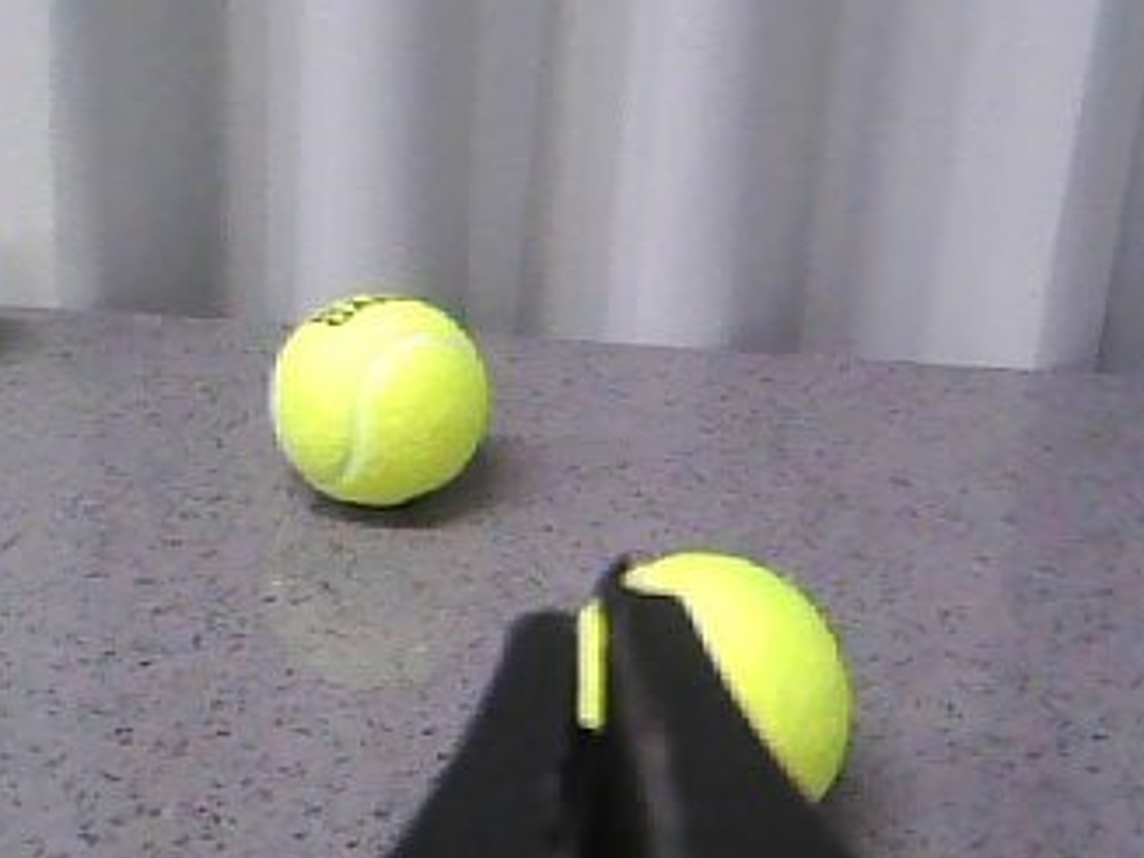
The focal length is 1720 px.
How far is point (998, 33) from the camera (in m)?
0.665
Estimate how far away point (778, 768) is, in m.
0.091
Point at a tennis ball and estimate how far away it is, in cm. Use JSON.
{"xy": [376, 383], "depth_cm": 51.5}
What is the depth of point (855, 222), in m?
0.707
